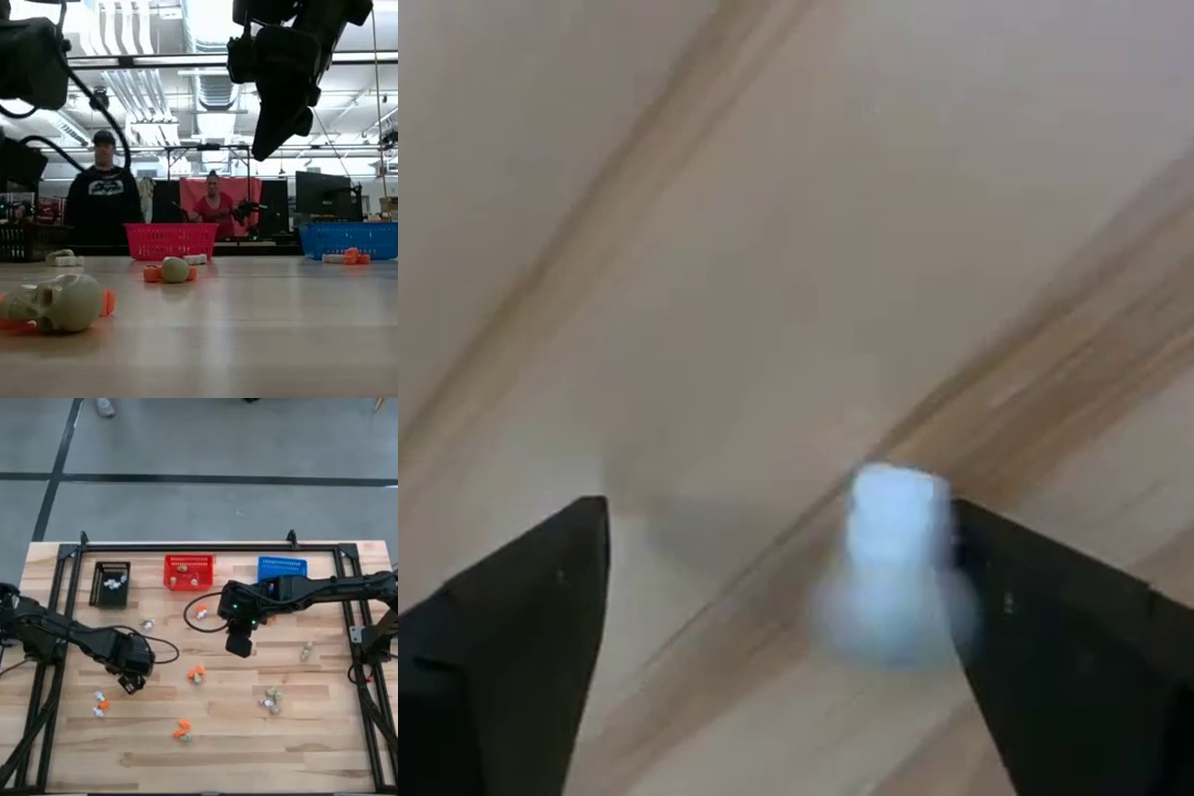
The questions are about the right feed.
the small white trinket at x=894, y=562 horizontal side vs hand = right
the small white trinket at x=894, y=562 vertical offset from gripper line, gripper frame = down 0.3in
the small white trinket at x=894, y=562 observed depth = 4.5in
